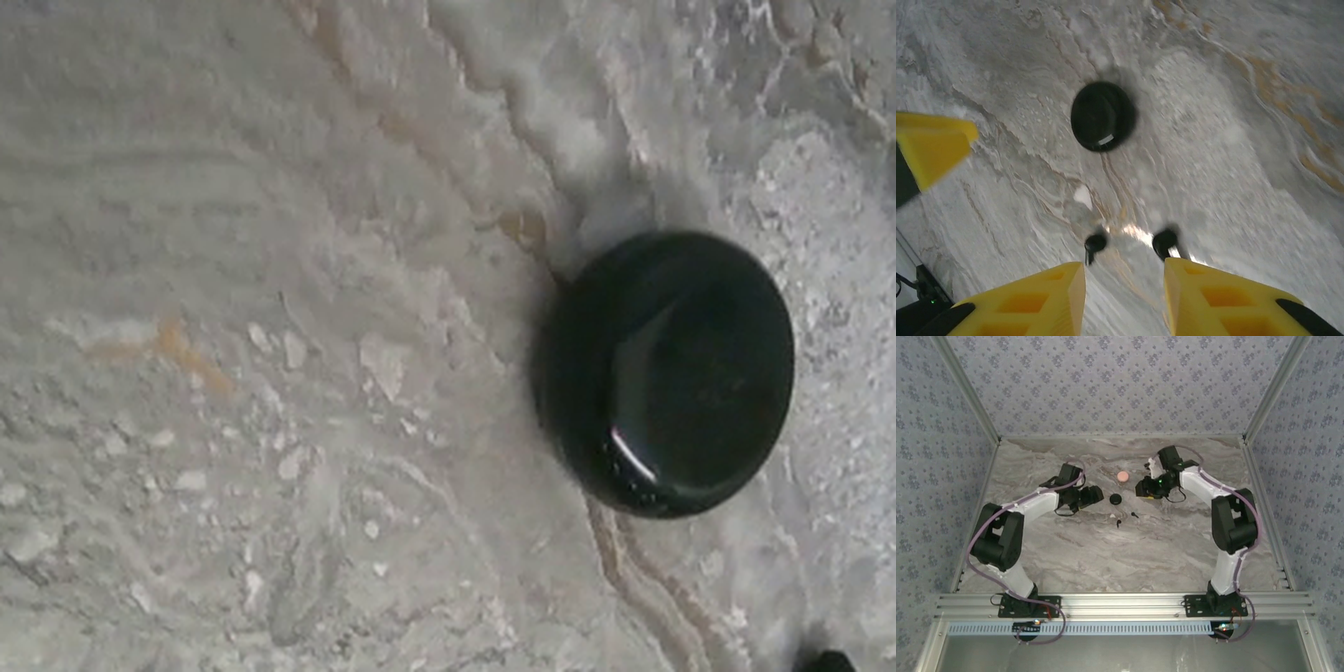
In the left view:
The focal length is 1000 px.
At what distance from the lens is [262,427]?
14.4 cm

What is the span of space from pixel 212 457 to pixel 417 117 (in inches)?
2.38

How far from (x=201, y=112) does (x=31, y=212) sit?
0.027 m

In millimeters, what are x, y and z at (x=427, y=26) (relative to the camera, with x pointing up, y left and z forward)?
(47, 3, 155)

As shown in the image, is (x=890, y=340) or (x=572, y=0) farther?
(x=890, y=340)

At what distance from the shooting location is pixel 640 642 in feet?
0.640

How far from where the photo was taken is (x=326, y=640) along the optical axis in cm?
15.4

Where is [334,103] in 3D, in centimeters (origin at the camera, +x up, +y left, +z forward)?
(3.4, 1.7, 14.7)

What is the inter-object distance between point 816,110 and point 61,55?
0.149m

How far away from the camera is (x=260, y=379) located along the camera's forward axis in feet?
0.470

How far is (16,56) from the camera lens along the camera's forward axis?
12.0cm

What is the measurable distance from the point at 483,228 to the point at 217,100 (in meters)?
0.049

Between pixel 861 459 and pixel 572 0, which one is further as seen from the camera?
pixel 861 459

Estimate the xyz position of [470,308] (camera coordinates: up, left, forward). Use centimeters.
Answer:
(0.4, -0.3, 16.4)

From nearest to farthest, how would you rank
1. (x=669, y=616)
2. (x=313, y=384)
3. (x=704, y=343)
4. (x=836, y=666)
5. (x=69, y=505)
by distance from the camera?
(x=69, y=505)
(x=313, y=384)
(x=704, y=343)
(x=669, y=616)
(x=836, y=666)

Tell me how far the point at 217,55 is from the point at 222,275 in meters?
0.030

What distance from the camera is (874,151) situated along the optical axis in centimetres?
22.1

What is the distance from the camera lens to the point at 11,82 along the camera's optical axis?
120 mm

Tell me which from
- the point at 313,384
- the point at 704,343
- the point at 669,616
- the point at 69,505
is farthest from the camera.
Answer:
the point at 669,616

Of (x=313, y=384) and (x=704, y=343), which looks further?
(x=704, y=343)

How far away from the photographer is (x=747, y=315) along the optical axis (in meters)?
0.174

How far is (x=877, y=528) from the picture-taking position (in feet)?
0.775

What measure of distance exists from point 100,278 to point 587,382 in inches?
3.05
